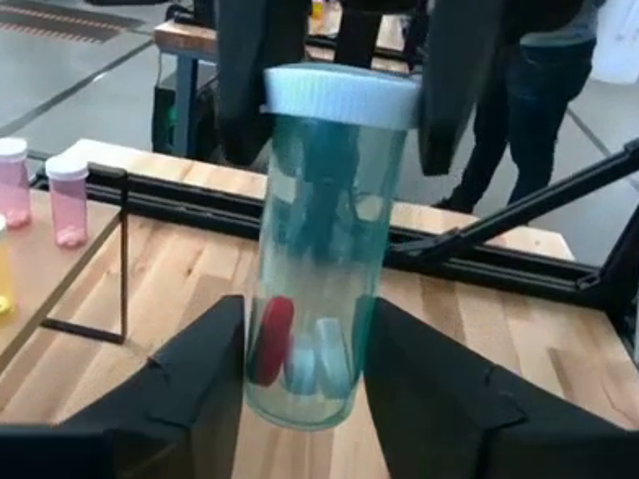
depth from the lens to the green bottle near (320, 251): 3.7 inches
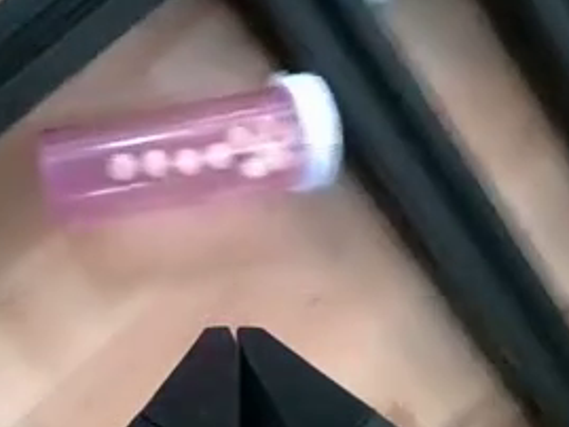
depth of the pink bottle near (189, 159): 6.0 inches
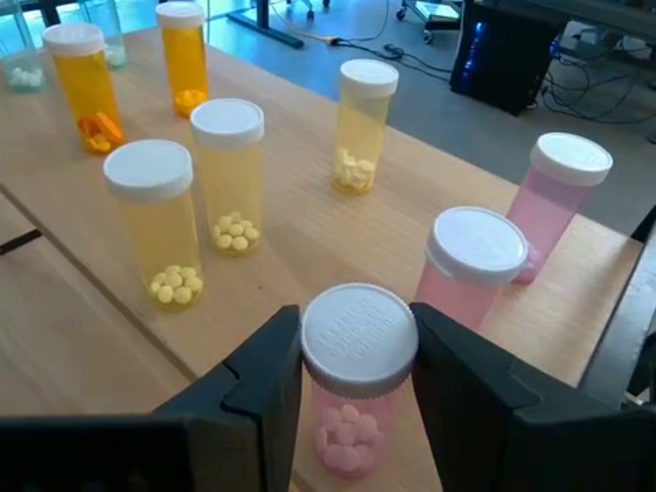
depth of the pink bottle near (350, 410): 3.8 inches
